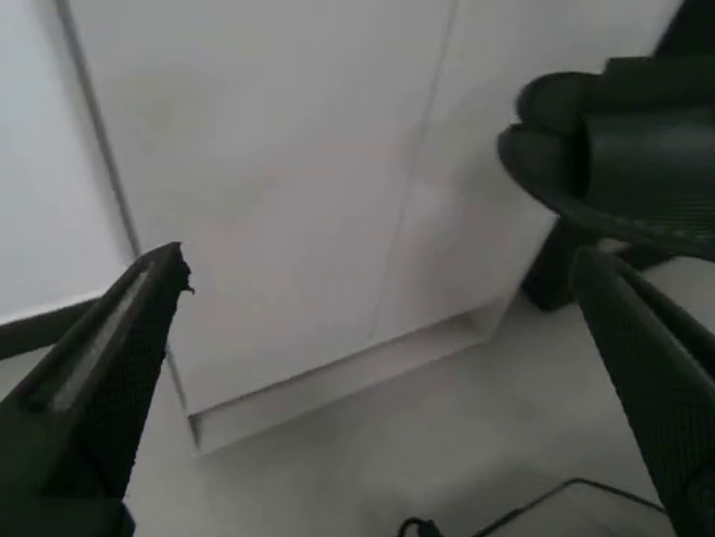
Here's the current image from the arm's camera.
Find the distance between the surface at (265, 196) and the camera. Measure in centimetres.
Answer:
31.6 cm
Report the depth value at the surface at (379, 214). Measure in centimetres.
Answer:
39.1 cm
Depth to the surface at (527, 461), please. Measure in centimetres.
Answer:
69.4 cm
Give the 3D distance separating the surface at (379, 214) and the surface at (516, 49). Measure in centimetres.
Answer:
14.6 cm
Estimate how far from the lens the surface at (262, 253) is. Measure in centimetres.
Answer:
35.0 cm
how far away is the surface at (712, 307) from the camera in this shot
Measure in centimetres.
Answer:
90.5 cm
